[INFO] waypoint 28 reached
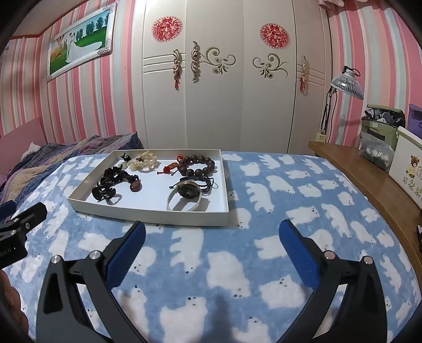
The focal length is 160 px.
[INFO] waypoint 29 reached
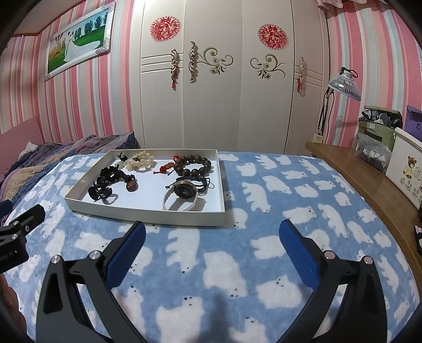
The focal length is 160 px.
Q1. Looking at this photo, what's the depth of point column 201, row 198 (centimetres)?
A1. 32.1 centimeters

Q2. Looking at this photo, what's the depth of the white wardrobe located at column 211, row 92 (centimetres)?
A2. 102.2 centimeters

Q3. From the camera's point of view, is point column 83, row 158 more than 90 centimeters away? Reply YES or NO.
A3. NO

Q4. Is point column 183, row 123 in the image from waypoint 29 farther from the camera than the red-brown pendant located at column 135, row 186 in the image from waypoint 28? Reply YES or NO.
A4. YES

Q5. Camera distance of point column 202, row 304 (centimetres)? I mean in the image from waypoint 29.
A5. 14.7 centimeters

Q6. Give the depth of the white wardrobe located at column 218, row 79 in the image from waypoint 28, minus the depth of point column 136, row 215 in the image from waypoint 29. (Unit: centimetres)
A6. 73.3 centimeters

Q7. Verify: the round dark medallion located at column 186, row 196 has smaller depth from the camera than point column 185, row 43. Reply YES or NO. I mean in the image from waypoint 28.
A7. YES

